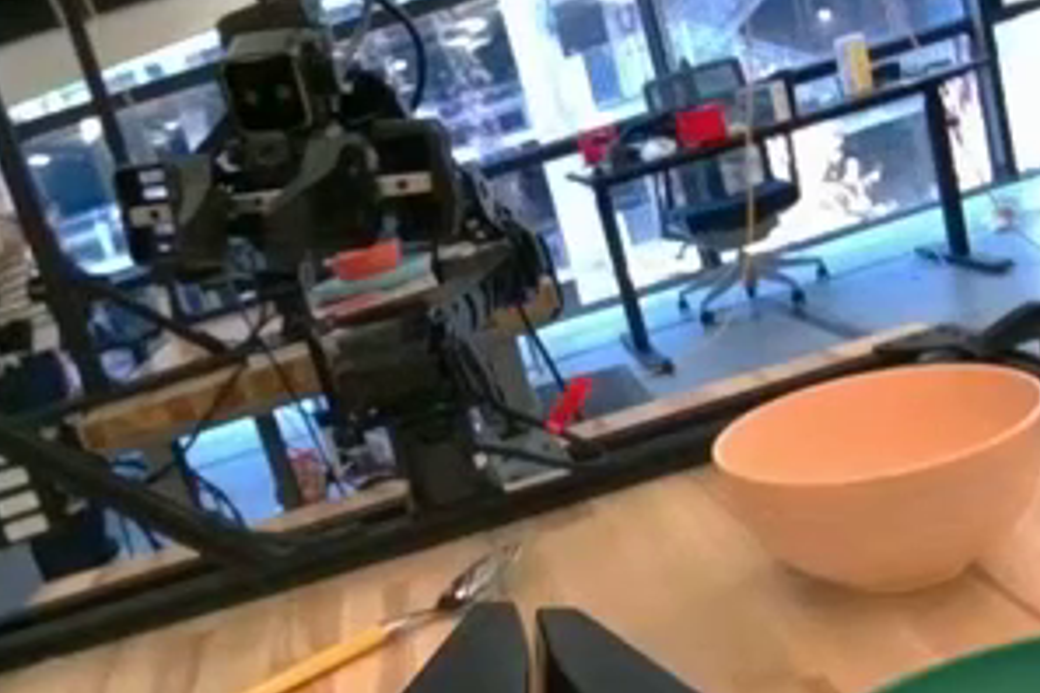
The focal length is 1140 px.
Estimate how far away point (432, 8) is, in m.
4.13
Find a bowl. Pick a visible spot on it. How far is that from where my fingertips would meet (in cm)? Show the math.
Where the fingertips would meet: at (558, 658), depth ≈ 10.9 cm
Bowl: at (891, 519), depth ≈ 48.5 cm
Forward = object depth − fingertip depth = 48.5 − 10.9 = 37.6 cm
Right of the fingertips ≈ 17.8 cm
Down from the fingertips ≈ 0.5 cm
Distance = √(forward² + right² + down²) = √(37.6² + 17.8² + 0.5²) = 41.6 cm
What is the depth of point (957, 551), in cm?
50.1
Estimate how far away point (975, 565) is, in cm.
53.5
